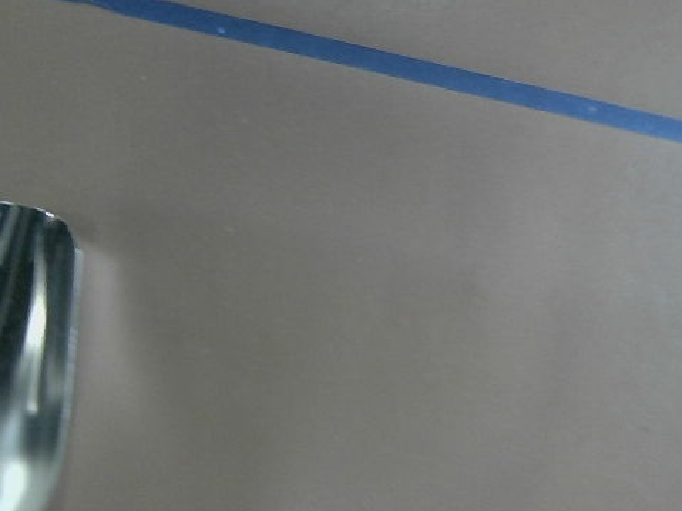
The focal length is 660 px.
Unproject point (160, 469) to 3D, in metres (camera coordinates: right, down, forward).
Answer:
(-0.078, 0.092, 0.284)

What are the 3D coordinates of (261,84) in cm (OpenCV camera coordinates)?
(-3.5, -7.5, 29.0)

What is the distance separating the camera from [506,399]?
296mm

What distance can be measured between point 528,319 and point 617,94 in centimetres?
11.2

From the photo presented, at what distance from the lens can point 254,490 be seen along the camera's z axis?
0.287 meters

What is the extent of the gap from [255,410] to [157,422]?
42 millimetres

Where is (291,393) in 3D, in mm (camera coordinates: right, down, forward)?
(-22, 61, 289)

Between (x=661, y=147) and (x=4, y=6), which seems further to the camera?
(x=661, y=147)

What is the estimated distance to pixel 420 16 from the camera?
29.6 cm

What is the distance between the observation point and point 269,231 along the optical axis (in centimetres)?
28.9

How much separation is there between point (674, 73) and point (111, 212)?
0.862 ft

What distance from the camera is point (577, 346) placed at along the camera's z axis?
29.9 centimetres

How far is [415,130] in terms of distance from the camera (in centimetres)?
29.5

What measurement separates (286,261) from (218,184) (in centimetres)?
4.5

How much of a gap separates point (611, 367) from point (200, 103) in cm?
22.0

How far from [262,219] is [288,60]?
0.071m

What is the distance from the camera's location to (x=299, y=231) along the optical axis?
29.0 centimetres

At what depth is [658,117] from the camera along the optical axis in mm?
304

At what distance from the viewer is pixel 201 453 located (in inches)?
11.23
